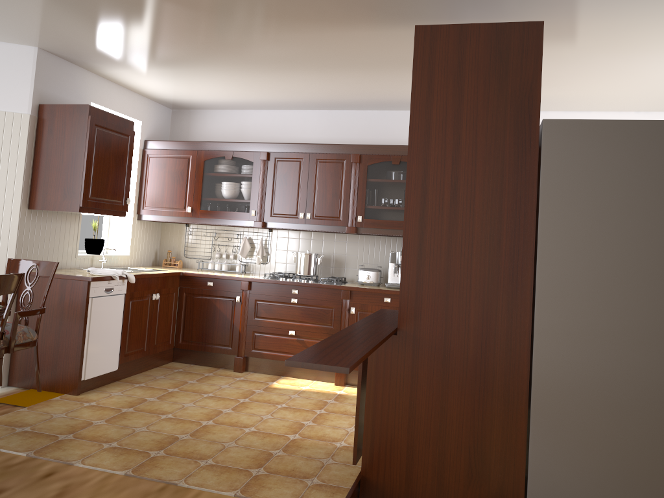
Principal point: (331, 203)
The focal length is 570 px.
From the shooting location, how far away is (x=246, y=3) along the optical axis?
3.17 metres

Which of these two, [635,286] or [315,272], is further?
[315,272]

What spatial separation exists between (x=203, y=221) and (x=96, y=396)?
6.07 ft

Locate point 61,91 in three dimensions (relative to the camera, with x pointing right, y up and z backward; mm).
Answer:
(-2103, 865, -4453)

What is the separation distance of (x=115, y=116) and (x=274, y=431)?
2.62 meters

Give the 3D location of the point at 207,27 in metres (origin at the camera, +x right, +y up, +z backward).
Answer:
(-0.78, 1.09, -3.57)

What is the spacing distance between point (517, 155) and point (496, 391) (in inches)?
39.9

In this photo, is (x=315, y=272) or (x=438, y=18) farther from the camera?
(x=315, y=272)

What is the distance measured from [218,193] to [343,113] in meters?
1.42

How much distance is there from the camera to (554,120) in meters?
2.47

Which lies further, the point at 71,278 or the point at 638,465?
the point at 71,278

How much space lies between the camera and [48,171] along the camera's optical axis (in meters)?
4.16

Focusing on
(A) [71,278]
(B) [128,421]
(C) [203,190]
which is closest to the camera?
(B) [128,421]

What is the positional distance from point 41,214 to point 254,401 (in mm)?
2115

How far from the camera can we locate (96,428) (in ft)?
10.9

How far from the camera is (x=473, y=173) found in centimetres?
254

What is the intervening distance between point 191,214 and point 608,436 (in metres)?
3.96

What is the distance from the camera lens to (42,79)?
4262mm

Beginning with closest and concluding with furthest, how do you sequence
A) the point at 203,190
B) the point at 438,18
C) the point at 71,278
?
1. the point at 438,18
2. the point at 71,278
3. the point at 203,190

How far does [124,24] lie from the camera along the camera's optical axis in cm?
362

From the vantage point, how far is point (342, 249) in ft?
17.8

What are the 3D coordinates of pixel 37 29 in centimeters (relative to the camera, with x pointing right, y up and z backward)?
(-196, 116, -382)

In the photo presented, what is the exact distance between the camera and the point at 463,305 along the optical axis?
2499 mm
